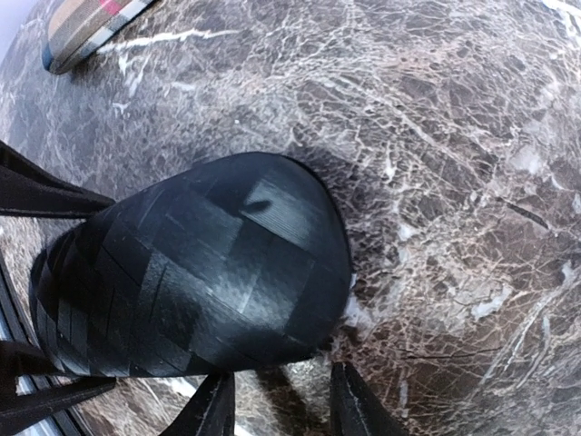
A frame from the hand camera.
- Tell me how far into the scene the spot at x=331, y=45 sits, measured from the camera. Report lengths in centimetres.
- 11.3 centimetres
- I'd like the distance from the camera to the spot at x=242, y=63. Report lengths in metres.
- 0.128 metres
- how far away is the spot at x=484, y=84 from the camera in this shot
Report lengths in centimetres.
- 9.0 centimetres
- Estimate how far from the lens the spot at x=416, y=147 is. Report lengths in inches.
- 3.8 inches
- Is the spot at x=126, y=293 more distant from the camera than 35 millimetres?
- Yep
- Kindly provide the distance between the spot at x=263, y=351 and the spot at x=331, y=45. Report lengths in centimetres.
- 11.5 centimetres
